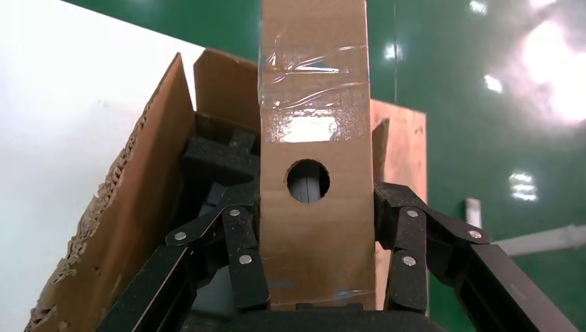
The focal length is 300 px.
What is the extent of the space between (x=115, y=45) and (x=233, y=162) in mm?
335

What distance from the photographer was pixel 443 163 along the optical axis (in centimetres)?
138.4

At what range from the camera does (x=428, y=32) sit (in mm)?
1591

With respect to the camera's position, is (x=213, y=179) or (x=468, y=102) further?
(x=468, y=102)

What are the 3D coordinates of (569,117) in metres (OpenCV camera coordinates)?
(1.502, -0.282, 1.636)

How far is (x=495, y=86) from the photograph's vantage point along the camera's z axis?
1.589m

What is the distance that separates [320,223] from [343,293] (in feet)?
0.105

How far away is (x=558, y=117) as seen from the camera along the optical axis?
1619 millimetres

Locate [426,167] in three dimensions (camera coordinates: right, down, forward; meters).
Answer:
(0.571, -0.007, 1.311)

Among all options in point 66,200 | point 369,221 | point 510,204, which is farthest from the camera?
point 510,204

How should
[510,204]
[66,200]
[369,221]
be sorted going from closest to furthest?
[369,221] → [66,200] → [510,204]

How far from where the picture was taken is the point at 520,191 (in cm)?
143.2

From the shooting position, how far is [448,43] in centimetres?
160.0

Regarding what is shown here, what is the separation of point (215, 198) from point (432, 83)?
1.349 m

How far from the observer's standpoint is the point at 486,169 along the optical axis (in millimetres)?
1427

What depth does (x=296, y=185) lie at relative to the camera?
14.1 centimetres

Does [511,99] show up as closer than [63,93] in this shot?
No

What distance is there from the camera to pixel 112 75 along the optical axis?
55.4 centimetres

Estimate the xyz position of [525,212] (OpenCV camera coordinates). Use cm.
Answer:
(108.0, 20.3, 139.8)

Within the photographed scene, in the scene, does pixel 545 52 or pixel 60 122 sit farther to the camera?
pixel 545 52

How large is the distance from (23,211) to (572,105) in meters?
2.343

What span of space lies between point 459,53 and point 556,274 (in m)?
1.152

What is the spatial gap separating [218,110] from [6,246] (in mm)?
368
